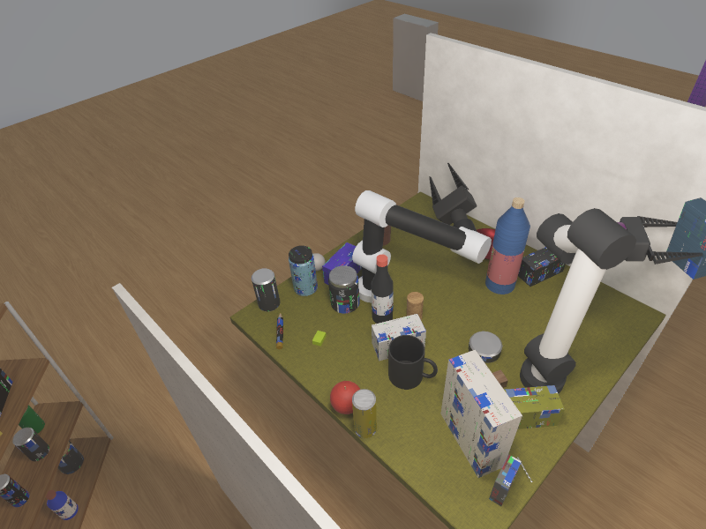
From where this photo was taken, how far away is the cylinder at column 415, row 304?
about 1.35m

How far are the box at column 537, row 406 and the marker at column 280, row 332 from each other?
about 0.69m

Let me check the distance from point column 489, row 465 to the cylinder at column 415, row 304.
about 0.45m

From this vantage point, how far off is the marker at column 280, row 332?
about 1.38m

